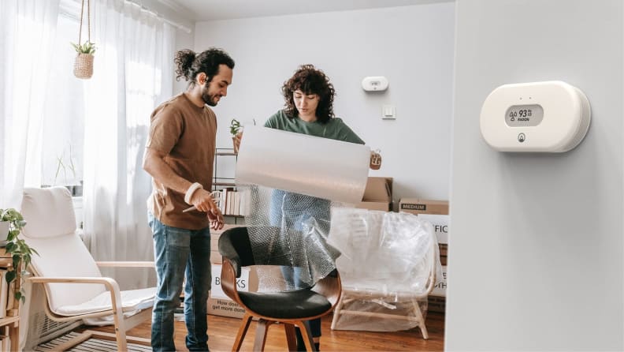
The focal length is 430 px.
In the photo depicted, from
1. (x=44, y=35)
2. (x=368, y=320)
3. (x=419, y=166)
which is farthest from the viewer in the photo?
(x=419, y=166)

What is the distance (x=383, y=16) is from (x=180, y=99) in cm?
214

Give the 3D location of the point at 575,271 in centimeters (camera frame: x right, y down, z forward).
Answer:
(28, 10, 46)

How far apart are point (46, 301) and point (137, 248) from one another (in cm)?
113

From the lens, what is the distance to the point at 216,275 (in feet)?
9.84

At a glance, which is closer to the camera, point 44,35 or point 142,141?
point 44,35

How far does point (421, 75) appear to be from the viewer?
3379 millimetres

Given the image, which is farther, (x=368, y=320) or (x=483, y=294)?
(x=368, y=320)

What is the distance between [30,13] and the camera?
2.30m

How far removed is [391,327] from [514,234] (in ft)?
8.08

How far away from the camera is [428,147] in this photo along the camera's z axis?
338 centimetres

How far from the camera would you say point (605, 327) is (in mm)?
449

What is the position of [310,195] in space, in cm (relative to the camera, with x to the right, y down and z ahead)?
(0, 6, 145)

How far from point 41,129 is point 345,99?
2.16m

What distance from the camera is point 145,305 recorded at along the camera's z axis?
227 centimetres

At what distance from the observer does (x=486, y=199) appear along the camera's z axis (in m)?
0.50

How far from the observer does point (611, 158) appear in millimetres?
443

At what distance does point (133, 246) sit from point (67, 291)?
924 mm

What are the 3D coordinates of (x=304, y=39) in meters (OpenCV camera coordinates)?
(-0.06, -1.15, 3.67)

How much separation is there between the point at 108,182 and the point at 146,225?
51 cm

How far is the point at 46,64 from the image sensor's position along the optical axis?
94.7 inches

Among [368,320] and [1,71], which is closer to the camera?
[1,71]

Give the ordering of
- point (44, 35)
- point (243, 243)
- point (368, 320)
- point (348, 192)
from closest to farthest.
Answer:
point (348, 192) < point (243, 243) < point (44, 35) < point (368, 320)
